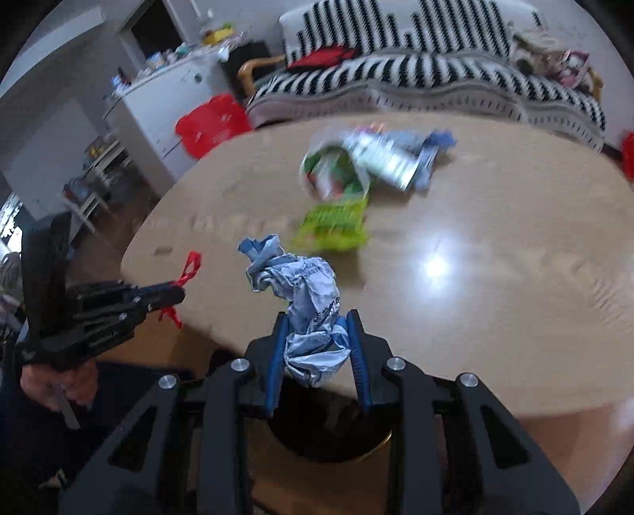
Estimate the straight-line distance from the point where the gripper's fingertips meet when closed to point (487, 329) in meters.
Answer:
0.15

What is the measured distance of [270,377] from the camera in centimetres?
7.3

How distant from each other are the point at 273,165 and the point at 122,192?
300.6 cm

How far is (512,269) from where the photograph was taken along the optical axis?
18.9 cm

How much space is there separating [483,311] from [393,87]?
843 millimetres

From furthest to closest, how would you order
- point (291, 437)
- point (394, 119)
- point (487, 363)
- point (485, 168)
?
point (394, 119) → point (291, 437) → point (485, 168) → point (487, 363)

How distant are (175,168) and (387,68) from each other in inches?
45.92

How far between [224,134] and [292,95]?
365 mm

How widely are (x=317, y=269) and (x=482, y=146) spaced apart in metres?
0.39

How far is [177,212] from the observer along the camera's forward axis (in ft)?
1.54

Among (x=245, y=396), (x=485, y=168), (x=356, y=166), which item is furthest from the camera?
(x=485, y=168)

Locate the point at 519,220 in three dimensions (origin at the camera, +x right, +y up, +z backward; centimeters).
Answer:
(24.4, 4.7, -21.6)

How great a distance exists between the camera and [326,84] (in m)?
0.78

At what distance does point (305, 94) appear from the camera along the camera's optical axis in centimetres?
83.3

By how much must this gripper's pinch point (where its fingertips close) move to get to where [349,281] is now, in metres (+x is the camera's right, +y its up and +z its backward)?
(0.031, 0.014, -0.114)

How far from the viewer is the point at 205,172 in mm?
554

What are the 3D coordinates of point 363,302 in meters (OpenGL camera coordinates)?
(0.043, -0.041, -0.225)

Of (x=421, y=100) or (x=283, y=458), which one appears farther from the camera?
(x=421, y=100)

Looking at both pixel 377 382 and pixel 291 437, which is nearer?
pixel 377 382

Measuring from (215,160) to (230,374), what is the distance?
65.6 centimetres

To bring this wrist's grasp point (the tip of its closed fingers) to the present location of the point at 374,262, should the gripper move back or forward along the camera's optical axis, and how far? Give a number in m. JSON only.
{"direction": "forward", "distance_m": 0.118}

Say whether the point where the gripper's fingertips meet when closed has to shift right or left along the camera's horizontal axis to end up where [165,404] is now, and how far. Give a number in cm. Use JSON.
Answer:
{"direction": "left", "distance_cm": 4.8}

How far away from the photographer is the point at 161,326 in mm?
905

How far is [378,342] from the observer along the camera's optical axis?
92mm

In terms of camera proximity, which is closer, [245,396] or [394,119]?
[245,396]

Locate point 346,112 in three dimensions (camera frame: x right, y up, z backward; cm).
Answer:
(11.3, 58.0, -83.0)

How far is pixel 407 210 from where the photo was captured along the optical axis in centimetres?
27.7
